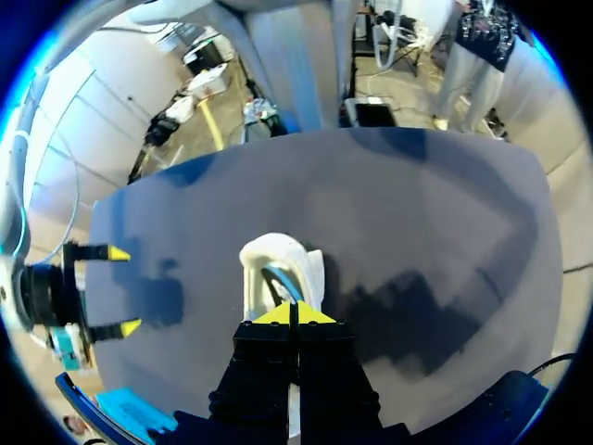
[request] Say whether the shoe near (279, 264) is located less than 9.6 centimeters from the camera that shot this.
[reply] no
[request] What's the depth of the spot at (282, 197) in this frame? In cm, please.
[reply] 31.2 centimeters
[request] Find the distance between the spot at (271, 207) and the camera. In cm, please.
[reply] 31.1 centimeters
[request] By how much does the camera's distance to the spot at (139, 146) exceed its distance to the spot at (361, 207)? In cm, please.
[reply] 126.5 centimeters
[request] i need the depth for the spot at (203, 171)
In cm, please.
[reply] 36.5 centimeters
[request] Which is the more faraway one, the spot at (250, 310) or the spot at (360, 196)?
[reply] the spot at (360, 196)
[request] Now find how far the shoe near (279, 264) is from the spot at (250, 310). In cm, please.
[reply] 6.3 centimeters
